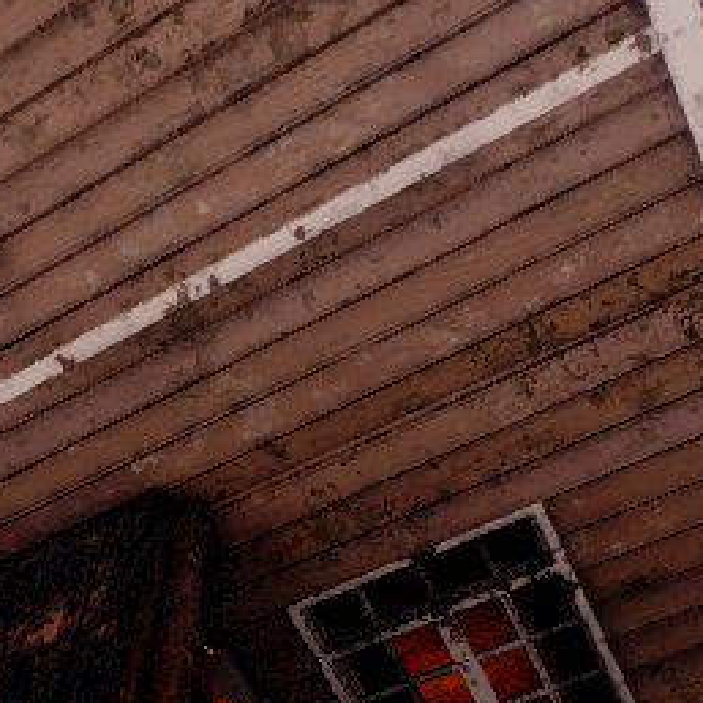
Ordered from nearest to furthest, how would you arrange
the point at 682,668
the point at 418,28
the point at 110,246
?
the point at 418,28
the point at 110,246
the point at 682,668

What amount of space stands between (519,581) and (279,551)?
122 cm

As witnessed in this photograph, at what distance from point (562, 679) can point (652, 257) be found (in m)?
2.24

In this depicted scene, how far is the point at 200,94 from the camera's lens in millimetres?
3912

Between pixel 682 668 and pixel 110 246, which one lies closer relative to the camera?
pixel 110 246

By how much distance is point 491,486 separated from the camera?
4267mm

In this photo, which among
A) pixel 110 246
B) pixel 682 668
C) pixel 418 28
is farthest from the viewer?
pixel 682 668

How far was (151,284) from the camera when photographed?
13.5 feet

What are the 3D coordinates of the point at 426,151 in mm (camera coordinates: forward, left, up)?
(3919, -305, 822)

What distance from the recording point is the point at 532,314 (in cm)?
406

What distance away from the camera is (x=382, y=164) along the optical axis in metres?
3.95

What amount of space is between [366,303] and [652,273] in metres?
1.26

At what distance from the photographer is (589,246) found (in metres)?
4.00

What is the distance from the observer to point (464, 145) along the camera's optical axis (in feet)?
12.8

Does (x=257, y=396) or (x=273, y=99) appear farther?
(x=257, y=396)

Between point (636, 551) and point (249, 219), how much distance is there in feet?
8.09

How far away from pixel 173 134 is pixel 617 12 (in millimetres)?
1886

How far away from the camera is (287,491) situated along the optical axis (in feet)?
14.1

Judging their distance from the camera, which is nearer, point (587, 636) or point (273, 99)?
point (273, 99)

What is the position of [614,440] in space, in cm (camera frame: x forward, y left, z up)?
(419, -123, -45)

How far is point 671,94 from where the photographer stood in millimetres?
3853

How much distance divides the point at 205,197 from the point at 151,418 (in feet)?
3.58

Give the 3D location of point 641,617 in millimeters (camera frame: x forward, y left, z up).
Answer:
(4378, -1462, -1369)
